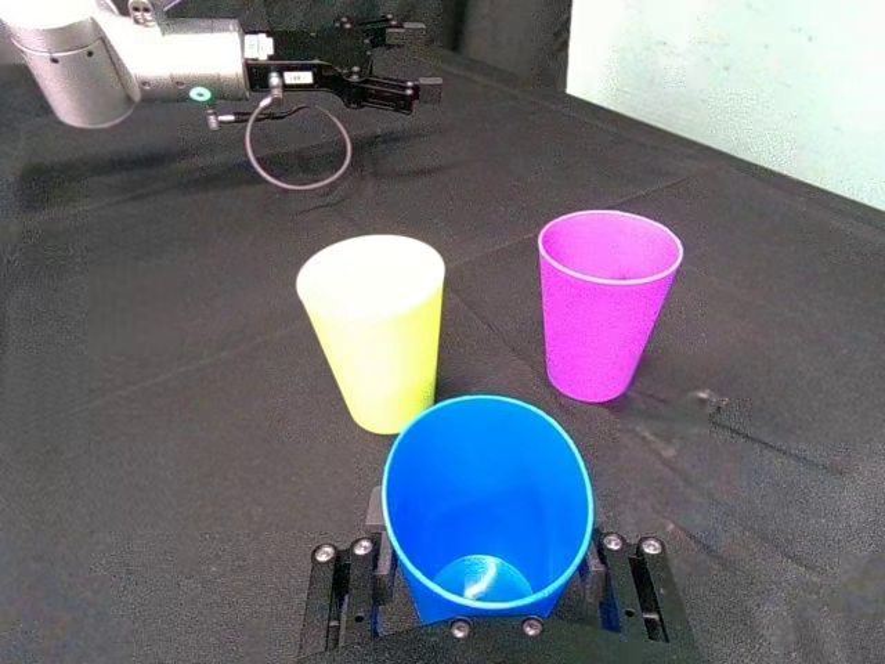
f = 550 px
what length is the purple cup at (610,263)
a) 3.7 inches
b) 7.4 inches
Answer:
a)
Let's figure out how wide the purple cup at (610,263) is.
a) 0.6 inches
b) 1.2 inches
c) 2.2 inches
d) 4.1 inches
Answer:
c)
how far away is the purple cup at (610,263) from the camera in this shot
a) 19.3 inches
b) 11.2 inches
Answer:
b)
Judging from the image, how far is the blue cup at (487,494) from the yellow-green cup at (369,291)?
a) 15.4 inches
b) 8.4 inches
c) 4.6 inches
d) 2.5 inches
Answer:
c)
